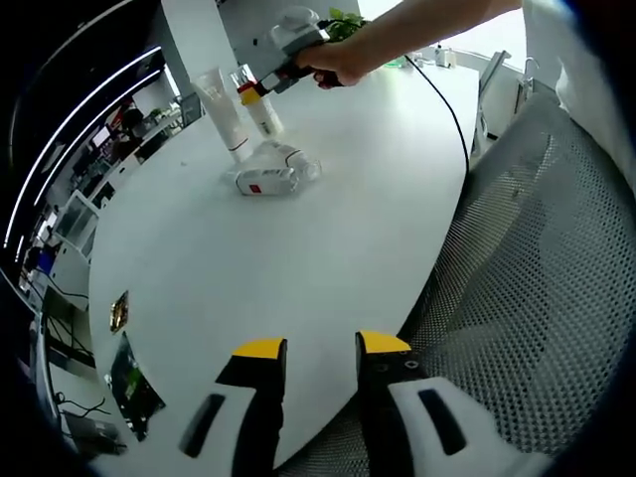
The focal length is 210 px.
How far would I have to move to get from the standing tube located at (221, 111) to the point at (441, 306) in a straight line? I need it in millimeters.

Looks like 388 mm.

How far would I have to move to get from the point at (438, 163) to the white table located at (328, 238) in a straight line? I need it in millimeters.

Looks like 194 mm.

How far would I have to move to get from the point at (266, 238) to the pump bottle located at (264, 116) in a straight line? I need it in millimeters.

Looks like 251 mm.

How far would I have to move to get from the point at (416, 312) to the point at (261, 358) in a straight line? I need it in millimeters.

Looks like 127 mm.

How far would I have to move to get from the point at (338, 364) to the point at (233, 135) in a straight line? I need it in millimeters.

Looks like 358 mm.

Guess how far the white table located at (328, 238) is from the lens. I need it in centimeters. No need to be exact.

It's 21 cm away.

